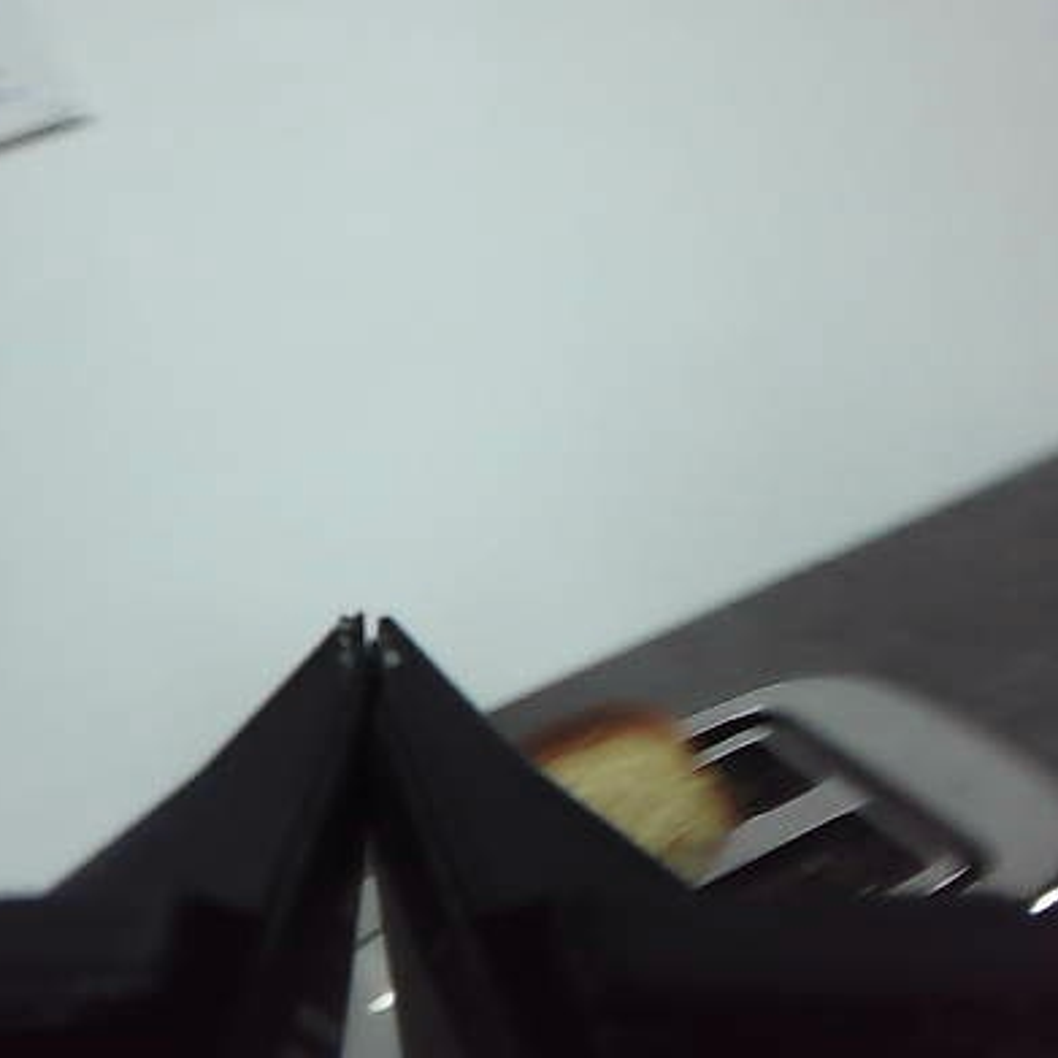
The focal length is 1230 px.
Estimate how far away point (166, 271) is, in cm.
78.1
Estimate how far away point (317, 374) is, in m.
0.816
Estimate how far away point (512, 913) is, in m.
0.069
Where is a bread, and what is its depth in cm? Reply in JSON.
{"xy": [626, 761], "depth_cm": 43.1}
